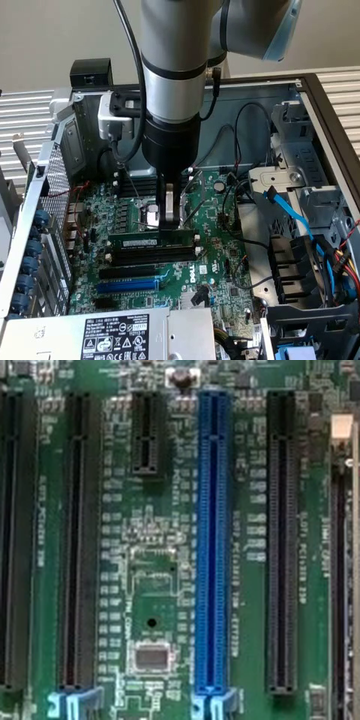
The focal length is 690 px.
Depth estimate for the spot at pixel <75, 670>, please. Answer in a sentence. The spot at pixel <75, 670> is at a depth of 21.0 cm.
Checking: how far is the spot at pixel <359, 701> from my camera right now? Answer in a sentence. The camera is separated from the spot at pixel <359, 701> by 19.9 cm.
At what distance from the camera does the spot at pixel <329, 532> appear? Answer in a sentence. From where the picture was taken, the spot at pixel <329, 532> is about 20.6 cm away.
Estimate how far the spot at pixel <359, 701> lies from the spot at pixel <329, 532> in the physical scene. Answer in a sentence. The distance from the spot at pixel <329, 532> to the spot at pixel <359, 701> is 5.2 cm.
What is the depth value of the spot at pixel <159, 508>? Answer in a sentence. In this image, the depth of the spot at pixel <159, 508> is roughly 21.7 cm.
